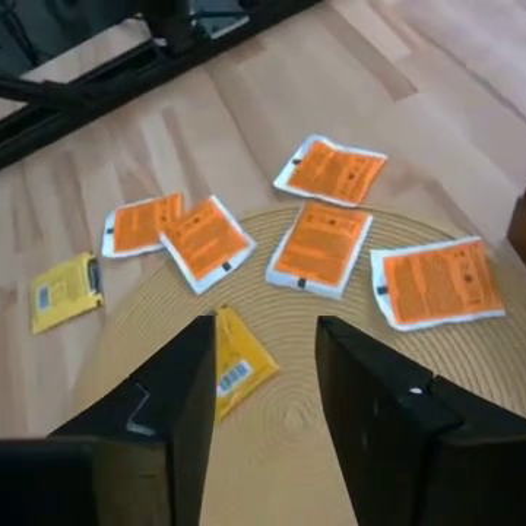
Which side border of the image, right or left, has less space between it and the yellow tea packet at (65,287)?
Left.
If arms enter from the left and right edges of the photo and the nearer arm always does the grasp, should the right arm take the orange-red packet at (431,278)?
Yes.
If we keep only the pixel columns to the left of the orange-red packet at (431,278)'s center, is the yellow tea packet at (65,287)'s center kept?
Yes.
